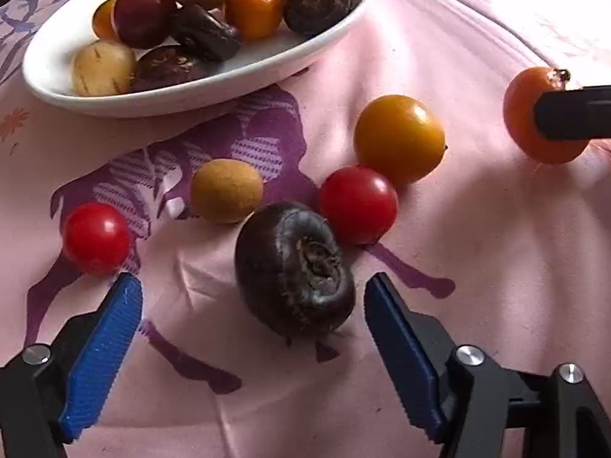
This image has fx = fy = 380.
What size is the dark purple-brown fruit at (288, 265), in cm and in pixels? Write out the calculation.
Real size ≈ 4.4 cm
Opposite edges: (264, 207), (317, 335)
Size in the image = sqrt((317 - 264)^2 + (335 - 207)^2) = 139 px
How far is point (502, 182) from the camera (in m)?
0.14
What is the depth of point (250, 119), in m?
0.20
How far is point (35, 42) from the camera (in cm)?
24.1
